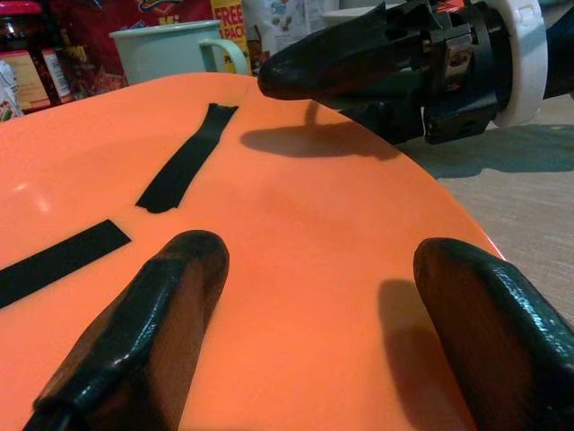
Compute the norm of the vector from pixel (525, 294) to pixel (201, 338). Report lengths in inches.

2.6 inches

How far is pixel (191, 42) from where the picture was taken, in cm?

25.4 centimetres

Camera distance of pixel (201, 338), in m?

0.084 metres

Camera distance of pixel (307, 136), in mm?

174 millimetres

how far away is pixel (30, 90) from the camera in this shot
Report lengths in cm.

31.3 centimetres

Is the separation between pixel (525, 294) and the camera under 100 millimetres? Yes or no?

yes

